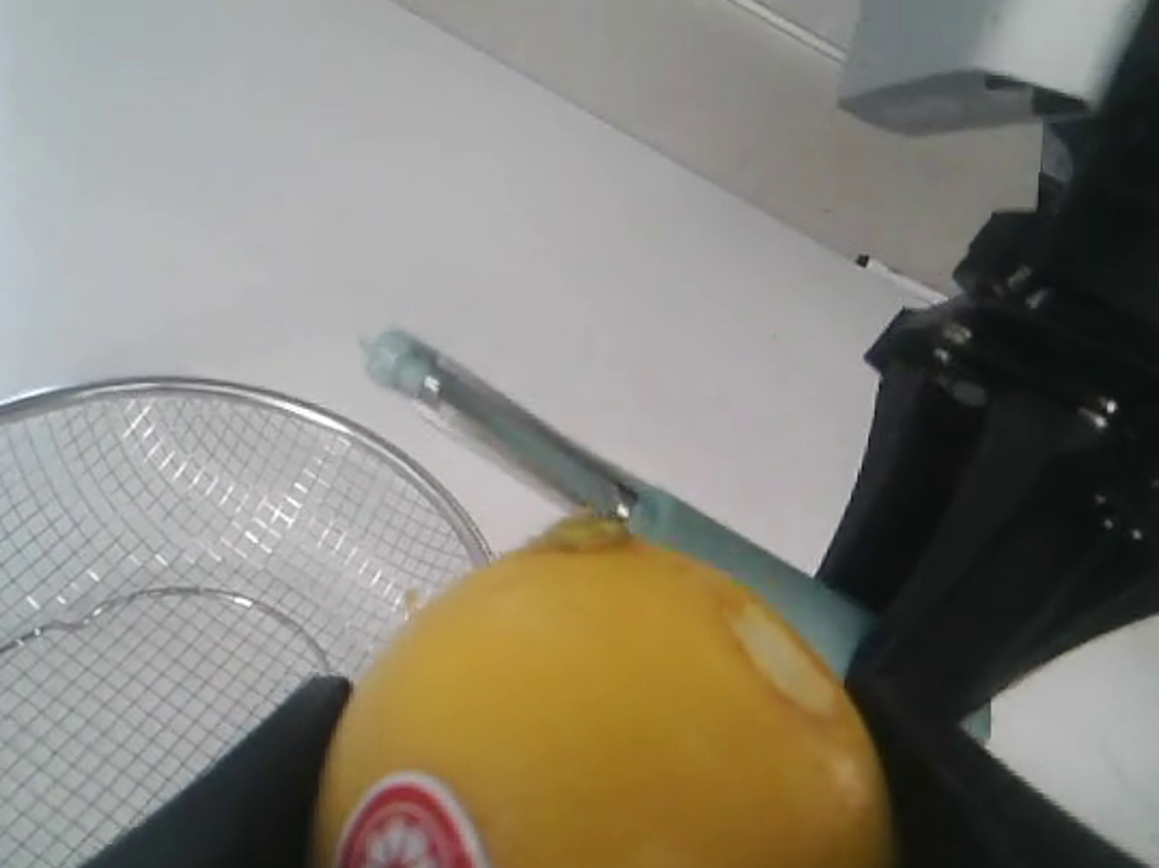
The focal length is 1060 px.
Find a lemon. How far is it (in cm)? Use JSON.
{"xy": [634, 774], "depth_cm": 8.5}
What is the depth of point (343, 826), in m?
0.09
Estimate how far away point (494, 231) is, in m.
0.57
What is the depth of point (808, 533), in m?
0.50
